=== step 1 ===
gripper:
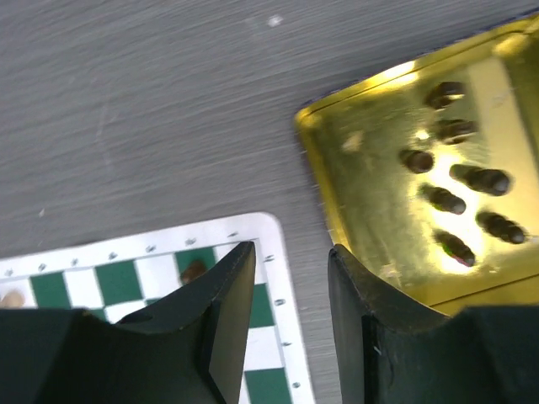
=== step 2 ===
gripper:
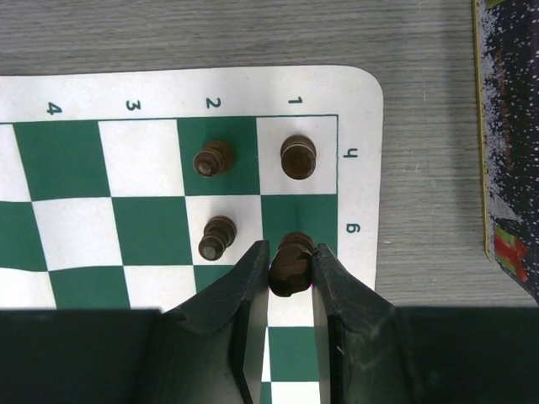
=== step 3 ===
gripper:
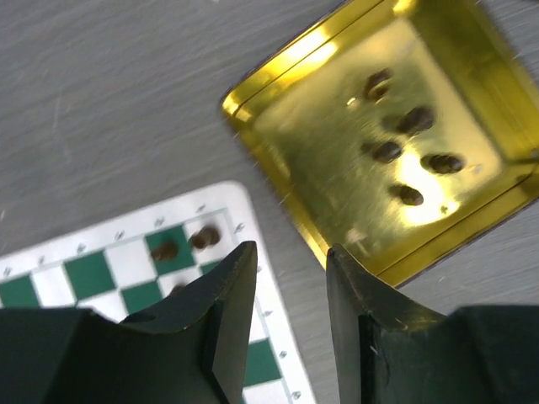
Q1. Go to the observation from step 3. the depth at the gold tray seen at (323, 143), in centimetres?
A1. 27.9

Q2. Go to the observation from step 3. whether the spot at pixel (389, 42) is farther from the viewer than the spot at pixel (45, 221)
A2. nope

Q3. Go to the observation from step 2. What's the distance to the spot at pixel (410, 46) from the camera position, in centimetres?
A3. 15.6

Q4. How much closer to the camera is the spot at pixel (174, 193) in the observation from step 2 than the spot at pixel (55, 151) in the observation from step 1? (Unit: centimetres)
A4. 14.6

